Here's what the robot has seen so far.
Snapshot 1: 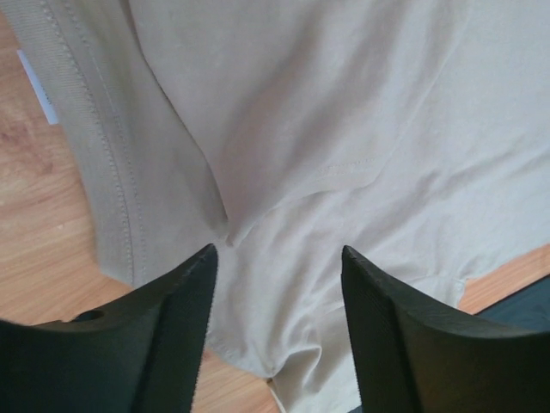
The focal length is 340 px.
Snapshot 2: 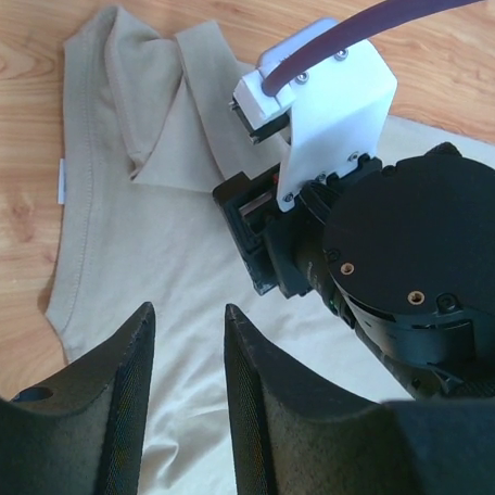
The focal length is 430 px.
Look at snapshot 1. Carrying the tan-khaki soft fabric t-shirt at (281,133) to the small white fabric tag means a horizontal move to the left in the frame.
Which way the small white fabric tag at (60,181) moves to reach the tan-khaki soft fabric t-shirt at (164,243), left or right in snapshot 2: right.
